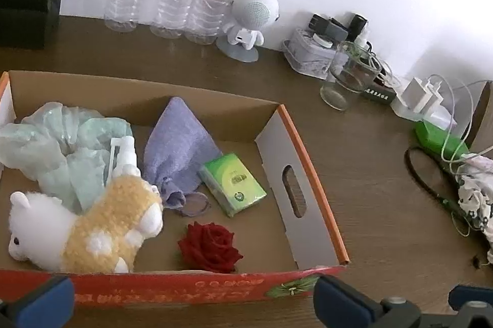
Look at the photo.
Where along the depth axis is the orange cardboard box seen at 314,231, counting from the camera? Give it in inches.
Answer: Looks like 14.9 in.
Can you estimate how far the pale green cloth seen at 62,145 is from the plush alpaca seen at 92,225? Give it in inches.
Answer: That's roughly 4.5 in.
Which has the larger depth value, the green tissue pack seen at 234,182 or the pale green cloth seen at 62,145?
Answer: My answer is the green tissue pack.
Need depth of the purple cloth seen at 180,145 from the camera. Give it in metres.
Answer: Depth: 0.394 m.
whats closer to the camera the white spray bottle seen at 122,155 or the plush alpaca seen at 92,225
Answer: It looks like the plush alpaca is nearer.
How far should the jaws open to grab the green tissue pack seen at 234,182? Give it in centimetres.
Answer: It's about 6.7 cm across.
